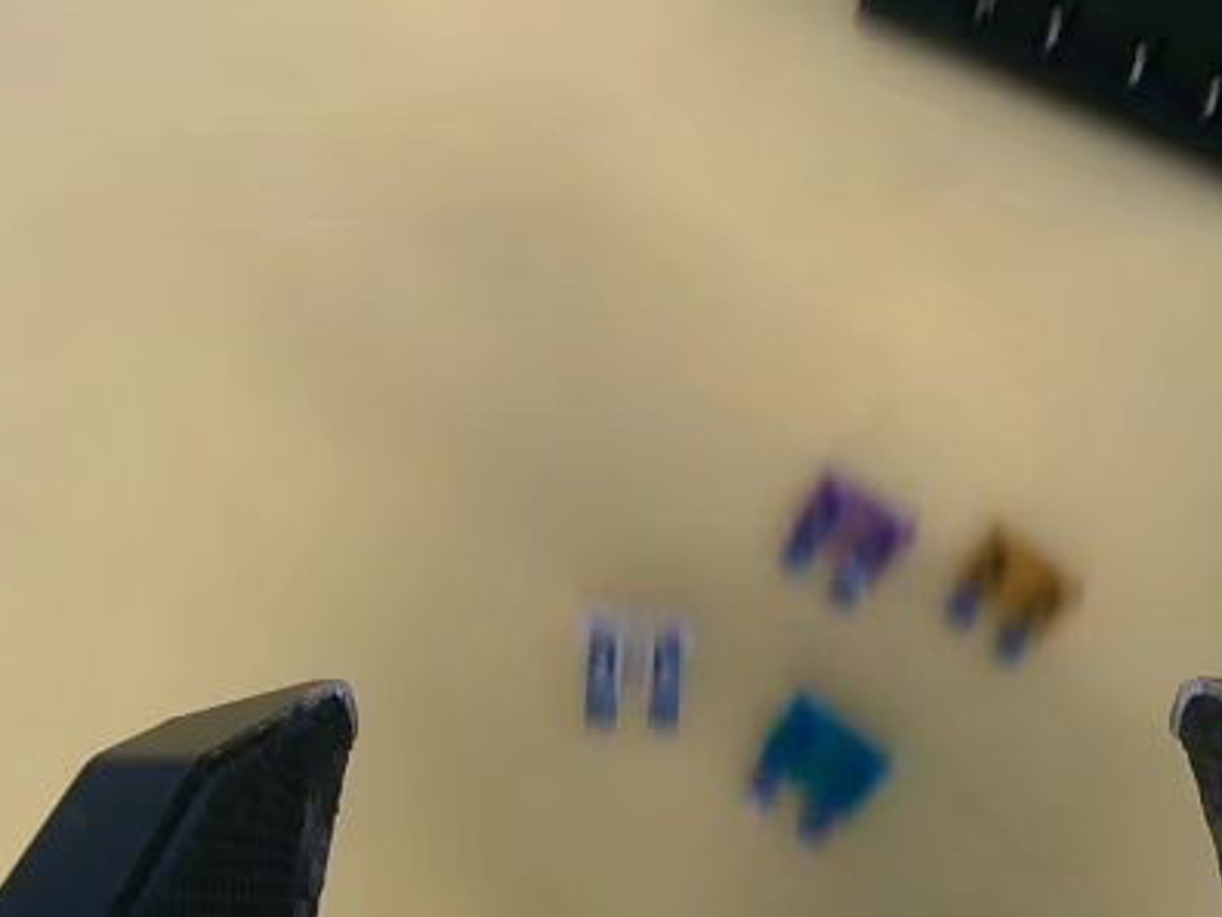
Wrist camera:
Does the width of the purple fuse located at (847, 529) exceed 0.76 centimetres? yes
Let me know the depth of the grey fuse located at (631, 671). A rough figure will do. Say it as you would aloud. twenty centimetres
Give me the depth of the purple fuse located at (847, 529). A rough figure will do. Say it as you would aloud. twenty centimetres
